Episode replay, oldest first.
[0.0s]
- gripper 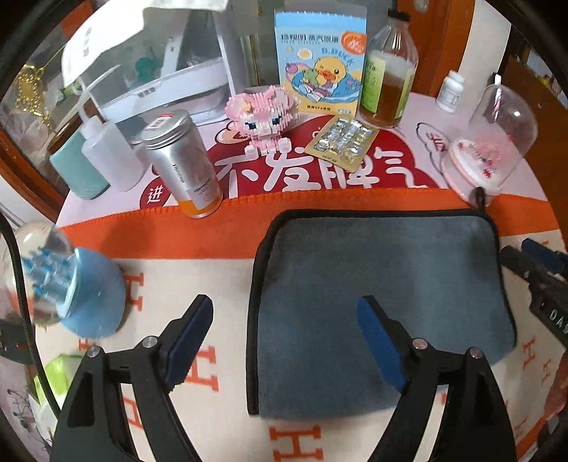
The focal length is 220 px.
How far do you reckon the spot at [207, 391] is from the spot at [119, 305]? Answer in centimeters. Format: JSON {"estimate_cm": 12.6}
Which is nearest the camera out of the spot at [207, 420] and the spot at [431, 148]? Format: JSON {"estimate": "spot at [207, 420]"}
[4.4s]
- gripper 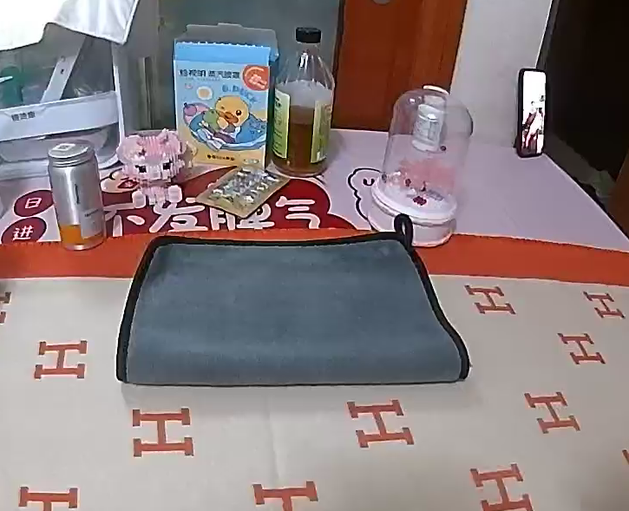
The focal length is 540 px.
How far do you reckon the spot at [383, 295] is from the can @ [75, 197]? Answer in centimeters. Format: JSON {"estimate_cm": 32.2}
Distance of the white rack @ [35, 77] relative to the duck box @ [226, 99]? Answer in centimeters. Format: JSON {"estimate_cm": 25.0}
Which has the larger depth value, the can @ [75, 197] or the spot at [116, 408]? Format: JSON {"estimate": "can @ [75, 197]"}
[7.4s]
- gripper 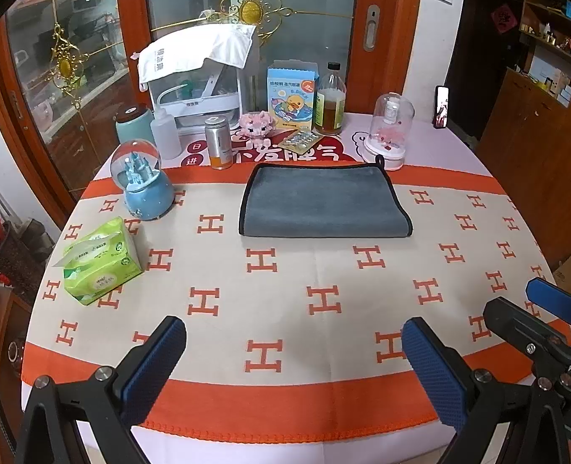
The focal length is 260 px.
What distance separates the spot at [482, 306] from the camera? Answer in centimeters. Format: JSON {"estimate_cm": 33.6}
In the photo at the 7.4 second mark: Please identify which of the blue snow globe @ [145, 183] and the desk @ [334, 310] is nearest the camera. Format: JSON {"estimate": "desk"}
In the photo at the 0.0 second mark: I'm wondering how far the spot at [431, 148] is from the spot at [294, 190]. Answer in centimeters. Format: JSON {"estimate_cm": 24.6}
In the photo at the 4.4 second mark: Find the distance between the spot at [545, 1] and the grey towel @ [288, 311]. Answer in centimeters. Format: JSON {"estimate_cm": 72.3}
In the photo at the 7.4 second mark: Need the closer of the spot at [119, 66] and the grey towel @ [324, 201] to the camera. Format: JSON {"estimate": "grey towel @ [324, 201]"}
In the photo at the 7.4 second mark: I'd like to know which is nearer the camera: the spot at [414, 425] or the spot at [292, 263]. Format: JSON {"estimate": "spot at [414, 425]"}
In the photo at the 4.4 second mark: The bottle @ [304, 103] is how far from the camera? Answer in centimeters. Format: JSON {"estimate_cm": 64.8}
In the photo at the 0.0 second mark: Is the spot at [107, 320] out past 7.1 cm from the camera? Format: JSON {"estimate": true}
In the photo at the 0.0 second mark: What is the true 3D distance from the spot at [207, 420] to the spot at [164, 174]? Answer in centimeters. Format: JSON {"estimate_cm": 23.5}
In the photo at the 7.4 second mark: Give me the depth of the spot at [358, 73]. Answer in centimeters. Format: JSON {"estimate_cm": 68.4}
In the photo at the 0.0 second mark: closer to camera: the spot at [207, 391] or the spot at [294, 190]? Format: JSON {"estimate": "spot at [207, 391]"}
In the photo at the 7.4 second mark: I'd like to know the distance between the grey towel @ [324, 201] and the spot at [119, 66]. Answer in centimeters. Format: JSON {"estimate_cm": 221.0}
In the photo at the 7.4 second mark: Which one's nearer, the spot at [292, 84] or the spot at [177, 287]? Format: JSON {"estimate": "spot at [177, 287]"}
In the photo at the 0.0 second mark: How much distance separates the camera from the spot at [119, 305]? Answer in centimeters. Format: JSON {"estimate_cm": 17.6}
